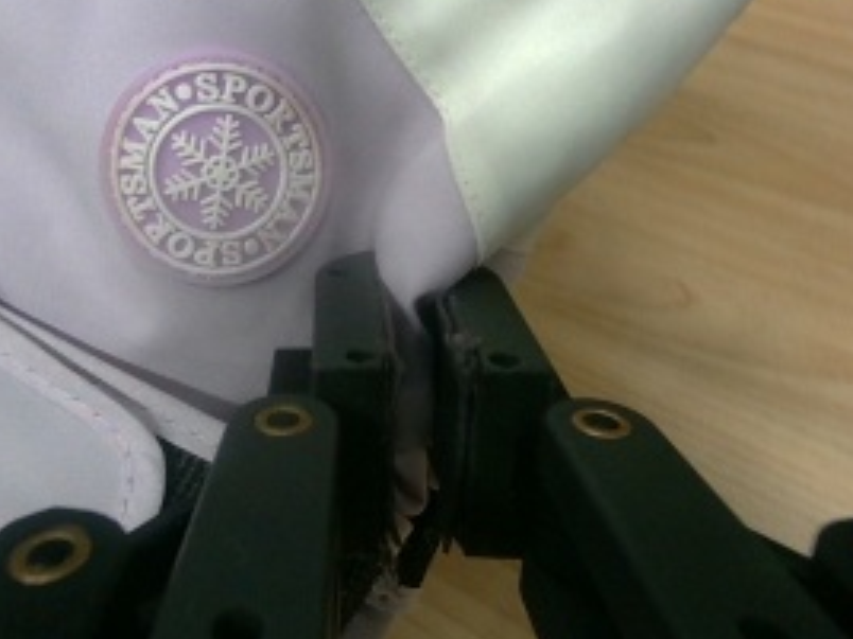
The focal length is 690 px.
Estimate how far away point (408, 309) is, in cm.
10.4
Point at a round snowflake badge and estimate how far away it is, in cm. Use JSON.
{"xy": [214, 170], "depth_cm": 9.4}
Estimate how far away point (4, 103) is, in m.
0.097
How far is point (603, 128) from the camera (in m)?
0.095
